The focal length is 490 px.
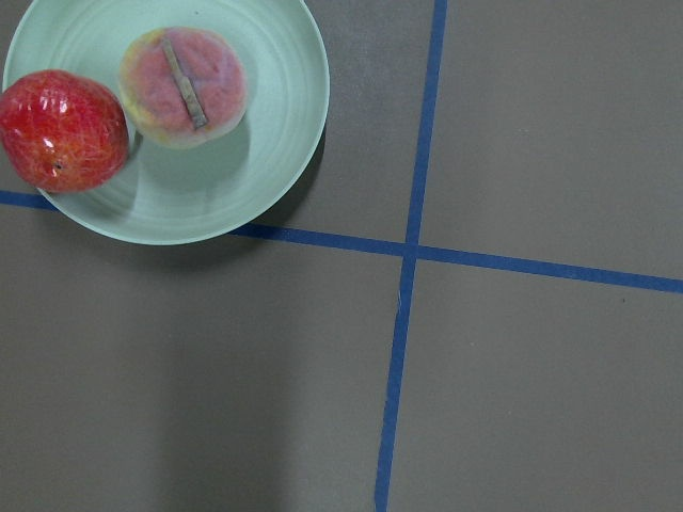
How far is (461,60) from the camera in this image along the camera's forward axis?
38.7cm

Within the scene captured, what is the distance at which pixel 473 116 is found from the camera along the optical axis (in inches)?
15.09

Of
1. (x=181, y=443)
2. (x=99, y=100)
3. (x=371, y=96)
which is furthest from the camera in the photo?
(x=371, y=96)

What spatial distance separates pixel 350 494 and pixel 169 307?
191 mm

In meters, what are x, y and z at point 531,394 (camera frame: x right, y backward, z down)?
(0.143, -0.369, 0.105)

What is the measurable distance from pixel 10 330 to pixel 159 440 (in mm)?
136

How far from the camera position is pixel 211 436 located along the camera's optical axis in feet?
1.17

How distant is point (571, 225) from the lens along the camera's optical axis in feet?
1.25

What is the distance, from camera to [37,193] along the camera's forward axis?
0.37 meters

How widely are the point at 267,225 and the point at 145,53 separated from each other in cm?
13.9

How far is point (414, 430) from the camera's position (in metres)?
0.36

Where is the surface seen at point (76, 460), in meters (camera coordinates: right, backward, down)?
(-0.191, -0.353, 0.148)

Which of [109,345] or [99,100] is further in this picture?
[109,345]

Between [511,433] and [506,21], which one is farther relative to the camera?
[506,21]

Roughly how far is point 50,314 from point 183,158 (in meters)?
0.15

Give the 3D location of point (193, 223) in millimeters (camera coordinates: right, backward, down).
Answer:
(-107, -355, -22)

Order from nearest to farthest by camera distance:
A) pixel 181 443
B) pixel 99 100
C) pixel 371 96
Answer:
pixel 99 100 < pixel 181 443 < pixel 371 96

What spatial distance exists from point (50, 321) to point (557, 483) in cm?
39.2

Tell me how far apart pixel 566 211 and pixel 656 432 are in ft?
0.59

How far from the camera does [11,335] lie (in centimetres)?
35.8

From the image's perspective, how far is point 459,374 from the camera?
368mm

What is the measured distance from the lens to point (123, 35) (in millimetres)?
369

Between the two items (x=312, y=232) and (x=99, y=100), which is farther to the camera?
(x=312, y=232)
